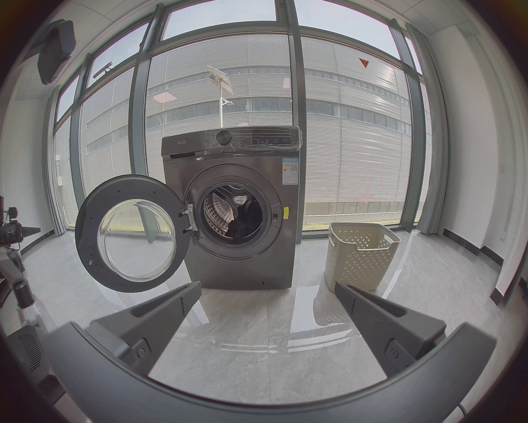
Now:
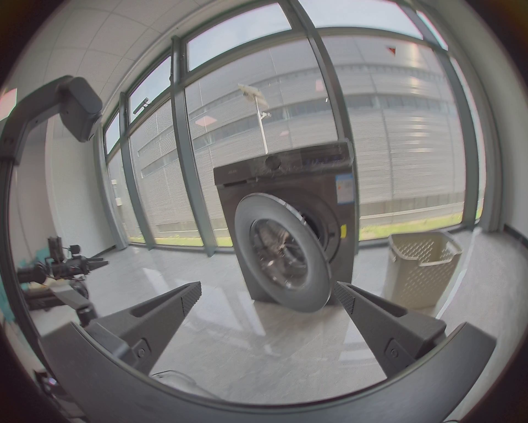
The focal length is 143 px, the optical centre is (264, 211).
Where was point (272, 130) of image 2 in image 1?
[231, 120]
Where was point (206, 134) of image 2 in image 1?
[163, 113]
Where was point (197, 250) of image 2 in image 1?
[137, 235]
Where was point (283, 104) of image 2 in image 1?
[247, 95]
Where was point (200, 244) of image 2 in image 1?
[142, 229]
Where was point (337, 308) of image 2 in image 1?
[281, 292]
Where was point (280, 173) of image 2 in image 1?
[229, 149]
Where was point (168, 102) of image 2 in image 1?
[131, 69]
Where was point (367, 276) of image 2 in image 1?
[309, 263]
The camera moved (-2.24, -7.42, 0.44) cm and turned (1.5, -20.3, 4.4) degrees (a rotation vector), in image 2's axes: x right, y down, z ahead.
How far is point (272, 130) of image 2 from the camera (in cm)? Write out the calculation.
In image 1: (231, 120)
Lens distortion: too large to triangulate
Depth by eye ~ 110.5 cm
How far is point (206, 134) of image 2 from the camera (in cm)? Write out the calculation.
In image 1: (163, 113)
Lens distortion: too large to triangulate
Depth by eye ~ 128.6 cm
